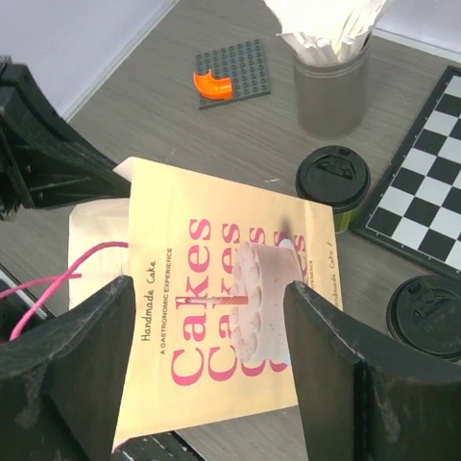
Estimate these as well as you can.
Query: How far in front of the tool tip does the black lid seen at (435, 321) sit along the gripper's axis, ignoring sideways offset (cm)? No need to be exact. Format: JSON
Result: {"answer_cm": 12}
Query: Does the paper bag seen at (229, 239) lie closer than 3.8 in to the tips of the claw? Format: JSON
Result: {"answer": false}
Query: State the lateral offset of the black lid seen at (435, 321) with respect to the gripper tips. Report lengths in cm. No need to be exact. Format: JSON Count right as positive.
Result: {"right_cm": 22}
